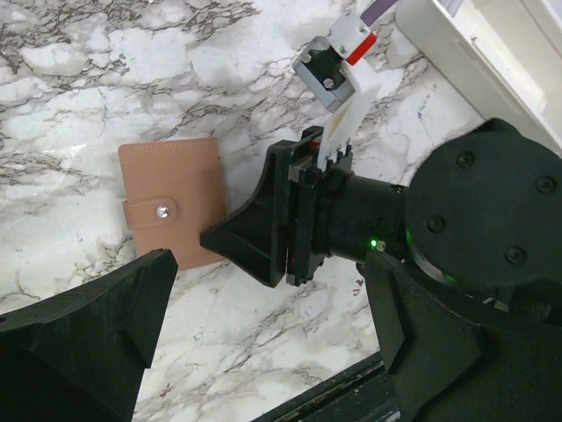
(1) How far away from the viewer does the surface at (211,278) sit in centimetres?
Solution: About 31.7 cm.
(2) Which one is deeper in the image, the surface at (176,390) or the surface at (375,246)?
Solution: The surface at (176,390).
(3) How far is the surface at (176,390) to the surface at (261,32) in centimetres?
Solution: About 33.6 cm.
